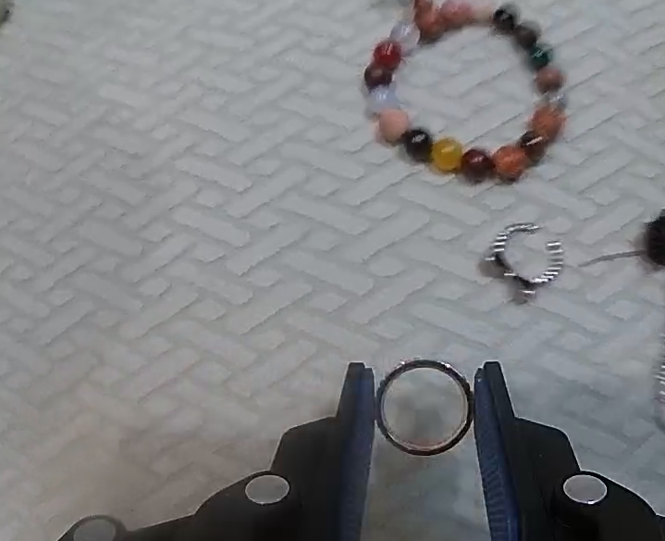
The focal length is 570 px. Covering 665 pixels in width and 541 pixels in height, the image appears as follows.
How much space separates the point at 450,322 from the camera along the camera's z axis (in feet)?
0.57

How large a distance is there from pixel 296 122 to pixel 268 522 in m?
0.15

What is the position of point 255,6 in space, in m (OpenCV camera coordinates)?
(-0.033, -0.104, 0.208)

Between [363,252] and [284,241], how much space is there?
2.6 cm

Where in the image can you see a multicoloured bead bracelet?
(462, 86)

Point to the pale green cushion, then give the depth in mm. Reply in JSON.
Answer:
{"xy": [92, 218], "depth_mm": 193}

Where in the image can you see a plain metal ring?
(423, 377)

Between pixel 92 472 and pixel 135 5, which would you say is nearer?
pixel 92 472

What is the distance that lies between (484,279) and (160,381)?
10.9 cm

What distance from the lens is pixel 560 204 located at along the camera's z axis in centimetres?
17.8

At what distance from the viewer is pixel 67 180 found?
7.80 inches

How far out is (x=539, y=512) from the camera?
0.07 metres

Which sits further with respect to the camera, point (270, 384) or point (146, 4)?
point (146, 4)

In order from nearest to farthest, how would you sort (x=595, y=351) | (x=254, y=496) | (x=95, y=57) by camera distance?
(x=254, y=496)
(x=595, y=351)
(x=95, y=57)

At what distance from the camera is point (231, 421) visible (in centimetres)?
17.3

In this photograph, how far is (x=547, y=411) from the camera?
0.16 meters

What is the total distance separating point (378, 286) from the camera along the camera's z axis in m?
0.18

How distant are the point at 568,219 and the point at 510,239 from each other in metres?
0.02

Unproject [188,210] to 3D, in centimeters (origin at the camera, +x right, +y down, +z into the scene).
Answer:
(-4.9, -2.0, 19.0)

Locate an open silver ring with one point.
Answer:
(523, 260)

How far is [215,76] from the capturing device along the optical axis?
0.664 ft
